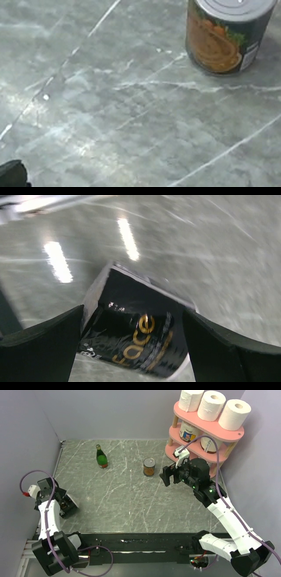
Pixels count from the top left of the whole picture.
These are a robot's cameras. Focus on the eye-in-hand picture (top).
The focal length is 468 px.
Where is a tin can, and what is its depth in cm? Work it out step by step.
Location: (231, 9)
Endpoints: (188, 7), (272, 12)
Size in pixels = √((272 − 188)² + (12 − 7)²) = 84 px
True size ≈ 6.8 cm
Depth = focal length × true size ÷ size in pixels = 468 × 6.8 ÷ 84 = 37.9 cm
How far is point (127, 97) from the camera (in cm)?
45.7
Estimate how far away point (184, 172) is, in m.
0.433
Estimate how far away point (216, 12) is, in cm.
36.7
